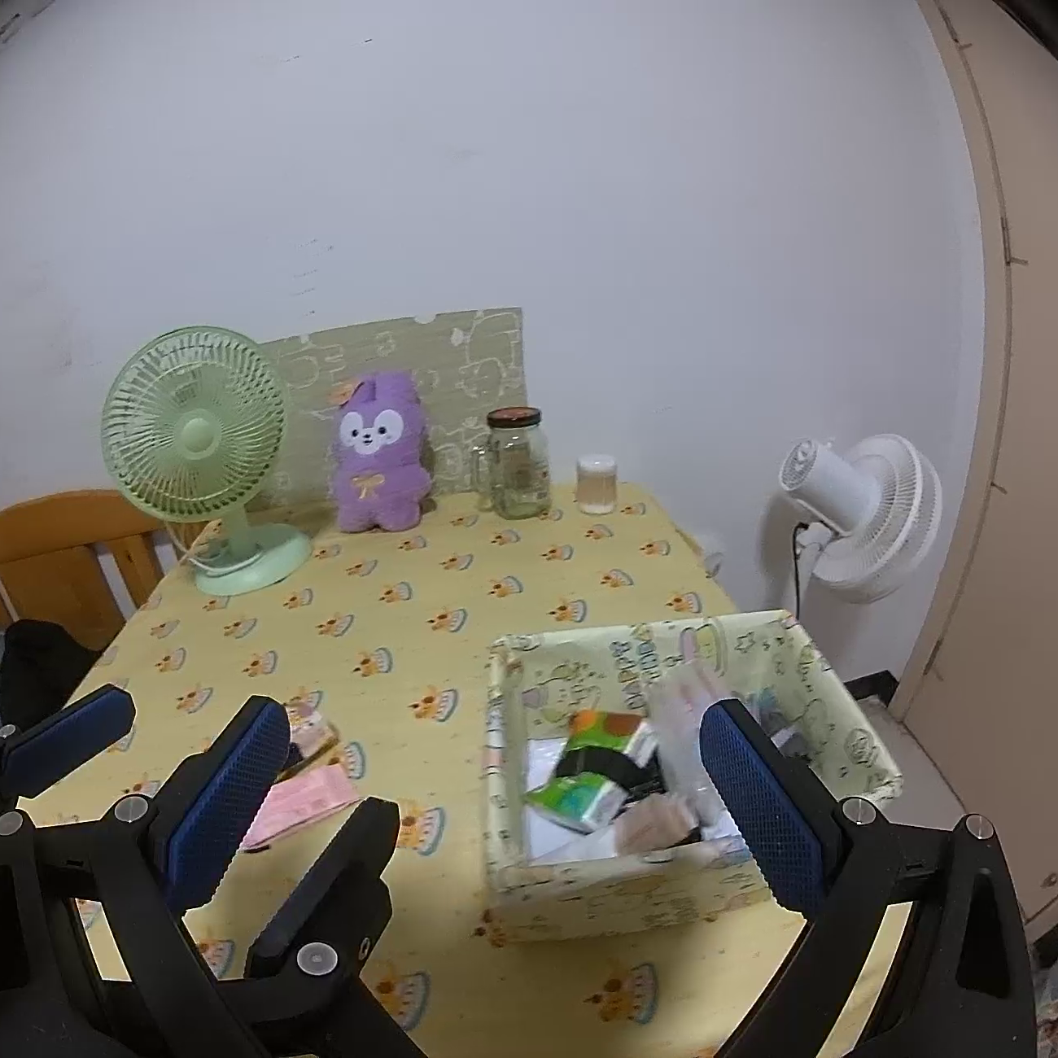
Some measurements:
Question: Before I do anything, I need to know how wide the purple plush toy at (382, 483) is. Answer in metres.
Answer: Around 0.118 metres, I'd say.

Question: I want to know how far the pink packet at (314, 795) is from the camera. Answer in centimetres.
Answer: Roughly 29.6 centimetres from the viewpoint.

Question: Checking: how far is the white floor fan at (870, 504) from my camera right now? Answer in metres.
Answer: It's about 0.600 metres away.

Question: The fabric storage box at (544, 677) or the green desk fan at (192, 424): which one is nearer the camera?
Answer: I'd say the fabric storage box.

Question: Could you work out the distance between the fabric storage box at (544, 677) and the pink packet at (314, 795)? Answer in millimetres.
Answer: I get 175 millimetres.

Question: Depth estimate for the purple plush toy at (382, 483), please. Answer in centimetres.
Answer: I'd say 64.2 centimetres.

